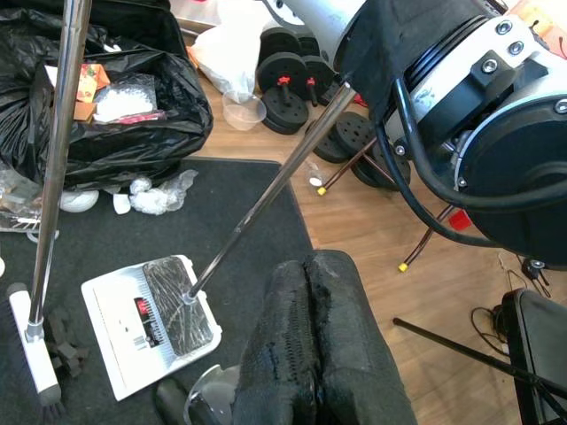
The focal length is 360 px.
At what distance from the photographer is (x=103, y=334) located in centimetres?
77.0

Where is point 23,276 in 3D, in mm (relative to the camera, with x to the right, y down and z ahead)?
(-584, 143, 757)

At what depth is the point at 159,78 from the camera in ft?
3.293

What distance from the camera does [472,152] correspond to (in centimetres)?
17.5

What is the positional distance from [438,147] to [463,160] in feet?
0.053

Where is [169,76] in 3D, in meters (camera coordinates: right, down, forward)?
(-0.341, -0.370, 0.976)

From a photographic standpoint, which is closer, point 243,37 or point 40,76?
point 40,76

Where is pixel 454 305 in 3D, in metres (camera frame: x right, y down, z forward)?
(0.605, 0.357, 1.338)

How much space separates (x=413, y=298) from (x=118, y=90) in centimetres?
114.4

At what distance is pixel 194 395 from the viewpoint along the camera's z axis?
0.565 meters

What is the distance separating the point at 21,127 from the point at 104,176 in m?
0.197

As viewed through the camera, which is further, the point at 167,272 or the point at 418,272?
the point at 418,272

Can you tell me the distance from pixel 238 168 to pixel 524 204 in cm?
109.8

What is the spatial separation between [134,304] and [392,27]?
0.835m

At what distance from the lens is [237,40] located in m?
1.307

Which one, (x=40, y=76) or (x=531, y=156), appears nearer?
(x=531, y=156)

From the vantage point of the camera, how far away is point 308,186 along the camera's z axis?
4.384ft

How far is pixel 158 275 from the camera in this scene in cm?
82.6

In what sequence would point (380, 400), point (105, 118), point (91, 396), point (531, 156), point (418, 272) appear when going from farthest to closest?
point (418, 272) → point (105, 118) → point (91, 396) → point (531, 156) → point (380, 400)

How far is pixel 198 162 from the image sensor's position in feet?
3.736

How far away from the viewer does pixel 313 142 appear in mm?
515

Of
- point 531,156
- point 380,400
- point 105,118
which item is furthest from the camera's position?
point 105,118

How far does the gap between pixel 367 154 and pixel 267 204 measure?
0.932 m
